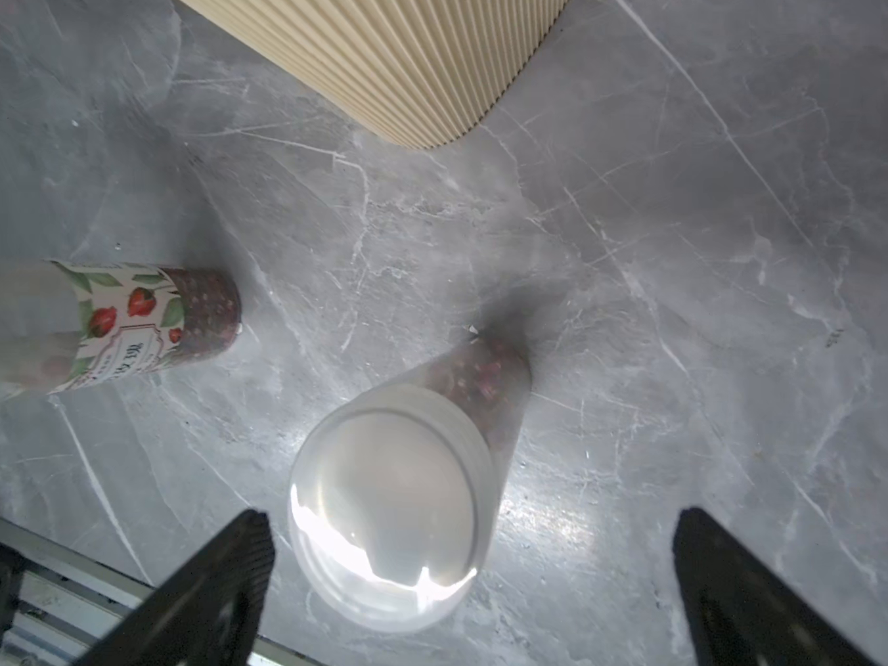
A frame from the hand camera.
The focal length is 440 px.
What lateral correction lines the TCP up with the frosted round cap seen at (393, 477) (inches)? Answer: left: 0.7 in
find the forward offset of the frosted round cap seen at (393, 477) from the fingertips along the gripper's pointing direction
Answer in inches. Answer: 0.8 in
